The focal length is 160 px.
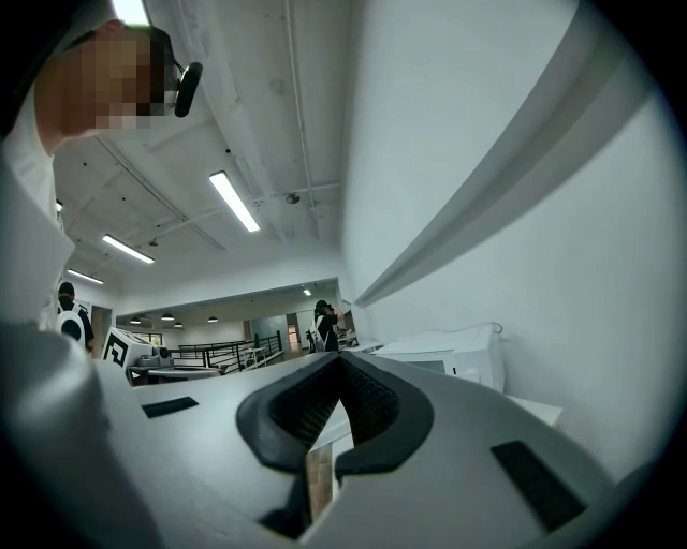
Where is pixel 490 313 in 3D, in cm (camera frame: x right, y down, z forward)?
(62.7, 17.4, 54.0)

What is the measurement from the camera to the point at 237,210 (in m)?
2.003

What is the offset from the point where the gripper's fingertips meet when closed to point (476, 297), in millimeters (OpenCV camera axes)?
(615, 60, 508)

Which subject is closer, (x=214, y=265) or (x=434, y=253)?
(x=434, y=253)

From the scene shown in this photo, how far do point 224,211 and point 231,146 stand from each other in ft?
4.883

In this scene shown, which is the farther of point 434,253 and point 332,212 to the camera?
point 332,212

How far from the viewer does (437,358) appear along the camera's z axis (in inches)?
16.79

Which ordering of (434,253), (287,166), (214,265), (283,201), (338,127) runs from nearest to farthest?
(434,253), (338,127), (287,166), (283,201), (214,265)

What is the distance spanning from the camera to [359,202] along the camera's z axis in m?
1.625

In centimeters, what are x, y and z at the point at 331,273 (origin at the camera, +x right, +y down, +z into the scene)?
(-26.5, 2.6, 365.8)

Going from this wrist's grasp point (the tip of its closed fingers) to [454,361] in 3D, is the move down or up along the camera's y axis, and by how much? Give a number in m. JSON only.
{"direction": "down", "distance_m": 0.204}

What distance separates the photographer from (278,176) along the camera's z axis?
213.6 centimetres

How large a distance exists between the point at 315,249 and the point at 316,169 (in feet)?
6.479

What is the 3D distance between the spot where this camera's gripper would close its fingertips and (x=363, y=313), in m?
3.310

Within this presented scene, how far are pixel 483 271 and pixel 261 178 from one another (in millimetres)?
2749

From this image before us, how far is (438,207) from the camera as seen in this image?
0.559 meters

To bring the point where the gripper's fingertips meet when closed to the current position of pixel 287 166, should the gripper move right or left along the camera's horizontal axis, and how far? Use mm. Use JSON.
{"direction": "left", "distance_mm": 792}

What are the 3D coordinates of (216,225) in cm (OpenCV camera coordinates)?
(-269.7, -100.8, 287.5)

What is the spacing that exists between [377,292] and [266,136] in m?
2.455

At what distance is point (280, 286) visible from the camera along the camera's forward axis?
11.527ft

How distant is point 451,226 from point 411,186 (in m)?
0.277

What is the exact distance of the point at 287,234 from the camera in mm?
3626

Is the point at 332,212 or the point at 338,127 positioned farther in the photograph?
the point at 332,212

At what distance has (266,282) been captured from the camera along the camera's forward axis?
11.557 ft

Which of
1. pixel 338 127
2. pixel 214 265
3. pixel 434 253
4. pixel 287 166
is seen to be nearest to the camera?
pixel 434 253

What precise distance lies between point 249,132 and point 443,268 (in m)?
2.421

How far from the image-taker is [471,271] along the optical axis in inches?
24.58
